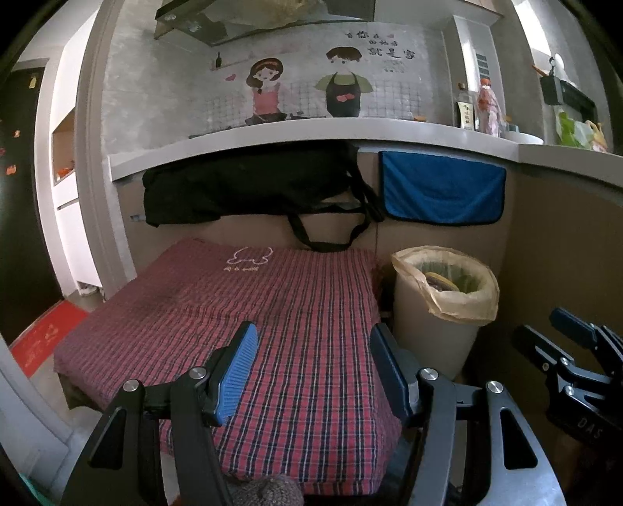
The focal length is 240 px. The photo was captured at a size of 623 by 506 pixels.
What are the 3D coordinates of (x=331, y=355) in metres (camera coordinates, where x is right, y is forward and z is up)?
(0.025, 0.294, -0.120)

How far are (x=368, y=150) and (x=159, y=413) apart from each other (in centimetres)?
57.9

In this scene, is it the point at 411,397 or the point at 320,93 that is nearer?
the point at 411,397

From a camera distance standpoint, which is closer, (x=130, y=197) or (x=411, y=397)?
(x=411, y=397)

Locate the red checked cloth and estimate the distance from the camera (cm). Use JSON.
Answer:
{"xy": [280, 319], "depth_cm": 36.8}

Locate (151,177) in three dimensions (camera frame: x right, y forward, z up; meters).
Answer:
(-0.504, 0.595, 0.268)

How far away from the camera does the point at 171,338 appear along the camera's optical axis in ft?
1.040

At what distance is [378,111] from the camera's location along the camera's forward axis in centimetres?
90.6

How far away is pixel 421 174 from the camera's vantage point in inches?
19.53

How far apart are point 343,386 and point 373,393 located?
35 mm

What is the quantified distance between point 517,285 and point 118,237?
134.1 cm

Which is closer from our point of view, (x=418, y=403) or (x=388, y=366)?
(x=418, y=403)

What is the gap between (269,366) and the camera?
28.1 centimetres

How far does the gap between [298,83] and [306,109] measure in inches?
5.84

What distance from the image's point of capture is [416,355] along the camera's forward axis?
441 millimetres

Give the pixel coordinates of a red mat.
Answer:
(43,339)

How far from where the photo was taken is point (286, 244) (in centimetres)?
64.3

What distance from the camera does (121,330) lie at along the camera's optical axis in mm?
322

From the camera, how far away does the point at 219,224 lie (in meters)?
0.655
